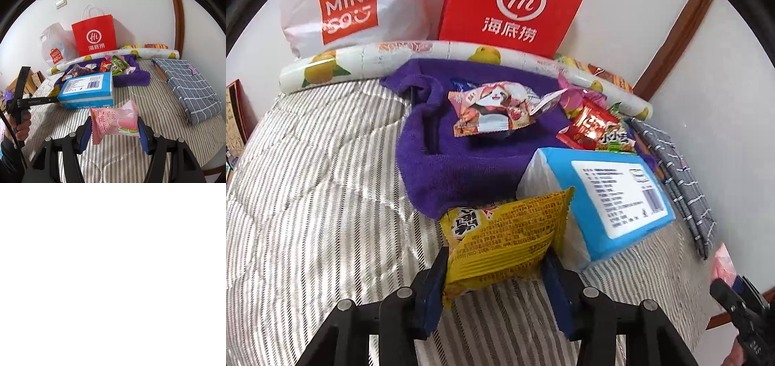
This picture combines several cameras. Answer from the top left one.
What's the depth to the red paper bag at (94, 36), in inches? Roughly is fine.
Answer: 15
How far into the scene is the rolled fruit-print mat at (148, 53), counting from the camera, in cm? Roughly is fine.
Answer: 40
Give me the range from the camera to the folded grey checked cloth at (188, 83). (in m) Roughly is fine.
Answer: 0.22
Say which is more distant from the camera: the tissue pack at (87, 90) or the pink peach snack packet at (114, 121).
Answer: tissue pack
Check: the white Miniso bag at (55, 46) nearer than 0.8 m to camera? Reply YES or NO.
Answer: YES.
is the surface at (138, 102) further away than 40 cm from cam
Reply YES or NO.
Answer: NO.
